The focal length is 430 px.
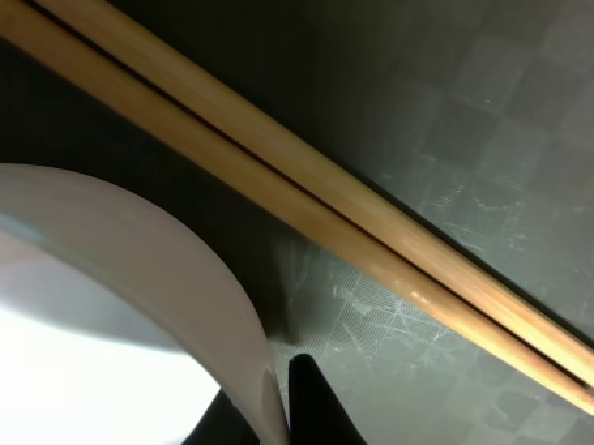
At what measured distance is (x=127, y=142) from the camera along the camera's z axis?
0.084m

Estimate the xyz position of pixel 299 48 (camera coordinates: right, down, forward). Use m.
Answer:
(0.000, -0.032, 0.079)

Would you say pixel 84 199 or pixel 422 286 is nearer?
pixel 84 199

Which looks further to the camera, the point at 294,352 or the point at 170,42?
the point at 294,352

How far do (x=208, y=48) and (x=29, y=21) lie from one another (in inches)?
1.24

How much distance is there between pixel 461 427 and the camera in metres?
0.116

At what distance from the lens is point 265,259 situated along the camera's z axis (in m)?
0.095

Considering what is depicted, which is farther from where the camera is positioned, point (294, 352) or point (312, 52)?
point (294, 352)

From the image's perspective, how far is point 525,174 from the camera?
90mm

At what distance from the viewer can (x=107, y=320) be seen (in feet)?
0.313

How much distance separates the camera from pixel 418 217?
93 millimetres

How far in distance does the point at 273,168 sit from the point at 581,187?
0.065 metres

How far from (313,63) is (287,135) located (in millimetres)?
14

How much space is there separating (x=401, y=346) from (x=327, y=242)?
3.6 centimetres

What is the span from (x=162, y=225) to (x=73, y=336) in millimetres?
39

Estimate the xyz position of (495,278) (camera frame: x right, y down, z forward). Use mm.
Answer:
(46, 13, 99)

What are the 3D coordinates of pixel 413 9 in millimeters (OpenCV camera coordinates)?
(21, -38, 77)

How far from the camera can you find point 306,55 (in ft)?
0.260

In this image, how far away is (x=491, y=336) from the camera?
10.1 centimetres

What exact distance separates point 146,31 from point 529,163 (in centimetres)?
7.9

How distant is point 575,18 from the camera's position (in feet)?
0.258
